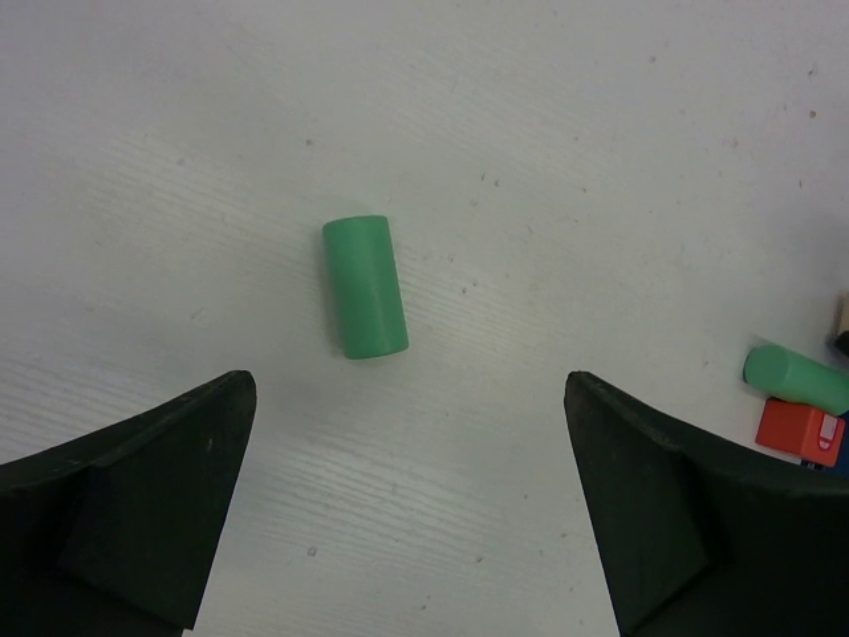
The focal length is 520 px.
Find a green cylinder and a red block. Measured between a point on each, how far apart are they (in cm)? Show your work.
Green cylinder: pixel (358, 242), depth ≈ 21.8 cm
Red block: pixel (805, 431), depth ≈ 30.4 cm
Difference in the image plane ≈ 27.2 cm
Depth difference = 30.4 - 21.8 = 8.6 cm
Straight-line distance = sqrt(difference in the image plane^2 + depth difference^2) = sqrt(27.2^2 + 8.6^2) = 28.5 cm
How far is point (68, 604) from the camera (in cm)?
7.5
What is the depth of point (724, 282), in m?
0.317
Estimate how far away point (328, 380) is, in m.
0.241
